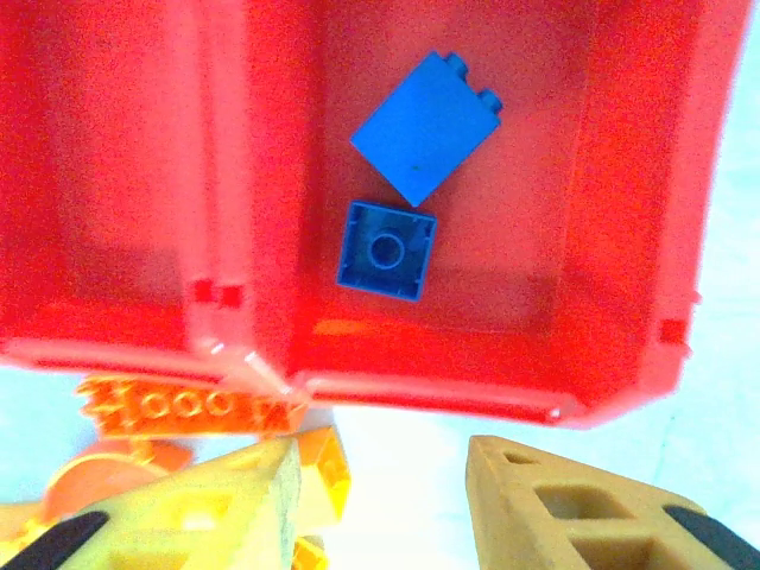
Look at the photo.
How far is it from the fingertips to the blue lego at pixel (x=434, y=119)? Looks like 4.2 in.
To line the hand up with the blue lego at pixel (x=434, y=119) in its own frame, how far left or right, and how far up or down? Move 0.7 in to the right and 2.2 in up.
